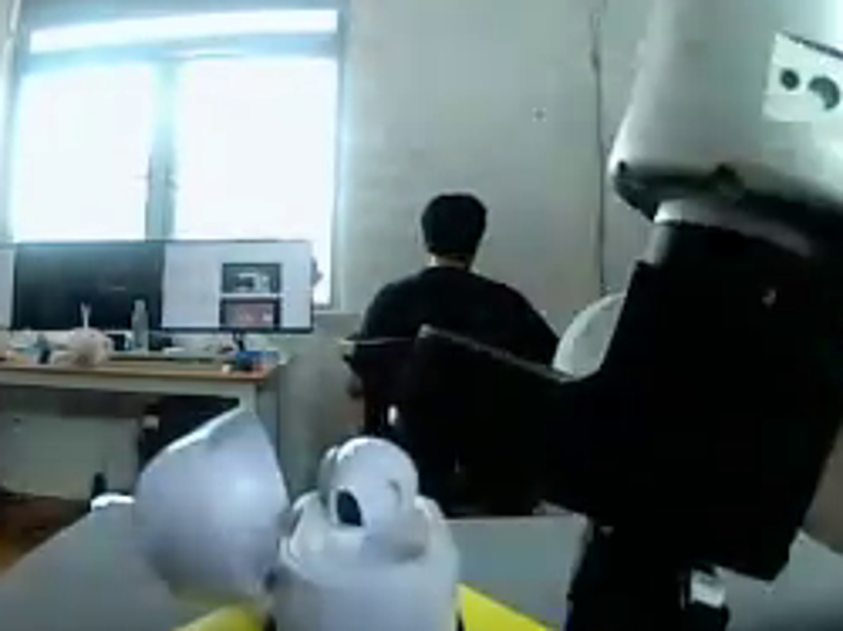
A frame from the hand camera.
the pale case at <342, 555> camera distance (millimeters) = 94
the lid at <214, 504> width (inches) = 1
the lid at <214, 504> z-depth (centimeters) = 10
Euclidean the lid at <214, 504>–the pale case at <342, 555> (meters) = 0.02
